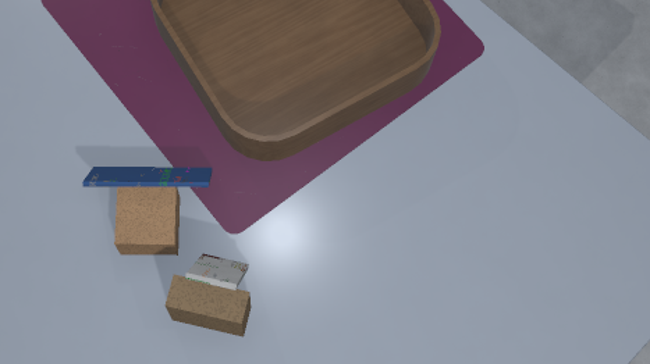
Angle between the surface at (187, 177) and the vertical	38 deg
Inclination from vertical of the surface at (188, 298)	90 deg
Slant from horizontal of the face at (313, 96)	0 deg
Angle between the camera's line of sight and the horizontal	69 deg
